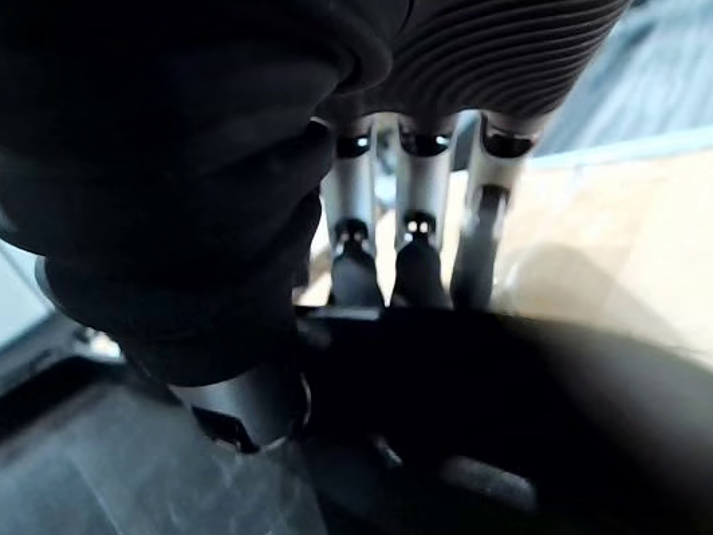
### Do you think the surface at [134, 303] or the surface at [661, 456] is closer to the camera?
The surface at [134, 303]

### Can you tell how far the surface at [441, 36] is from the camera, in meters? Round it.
Roughly 0.07 m

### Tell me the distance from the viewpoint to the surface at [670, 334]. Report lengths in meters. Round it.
Roughly 0.11 m

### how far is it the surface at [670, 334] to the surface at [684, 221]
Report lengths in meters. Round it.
Roughly 0.04 m

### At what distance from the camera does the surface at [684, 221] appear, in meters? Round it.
Roughly 0.13 m

